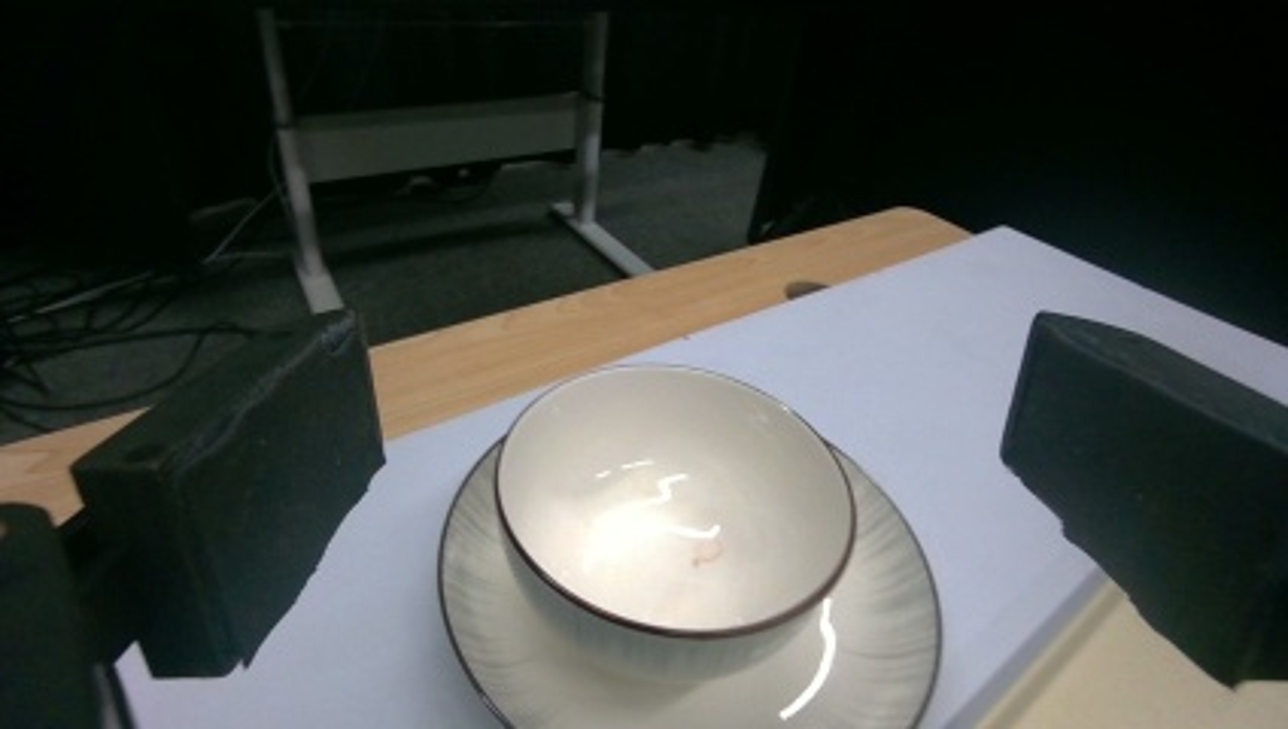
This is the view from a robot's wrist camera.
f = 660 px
Edge to edge, how wide is the bowl, in centimetres?
11.4 cm or so.
What's the distance to the plate from the camera position, in centimetres?
It's roughly 23.1 cm from the lens.
Range to the bowl, in centimetres?
Roughly 26.2 cm.
